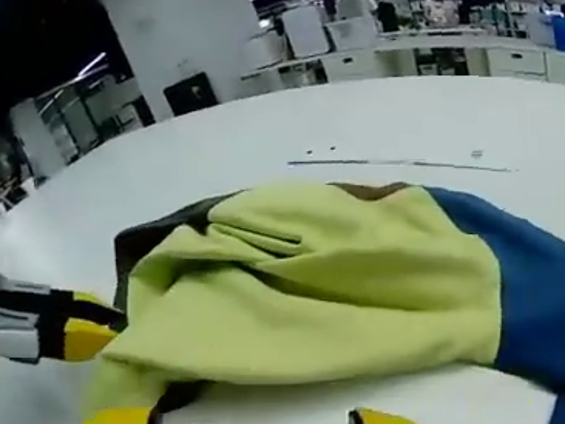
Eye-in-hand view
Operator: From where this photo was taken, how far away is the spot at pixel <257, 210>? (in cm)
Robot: 27.0 cm
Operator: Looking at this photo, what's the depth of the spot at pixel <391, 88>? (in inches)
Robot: 29.3 in
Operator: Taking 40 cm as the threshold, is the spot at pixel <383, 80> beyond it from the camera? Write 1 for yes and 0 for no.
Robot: 1
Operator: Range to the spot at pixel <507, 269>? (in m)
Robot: 0.187 m
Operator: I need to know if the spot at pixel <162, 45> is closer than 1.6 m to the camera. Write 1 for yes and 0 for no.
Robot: 0
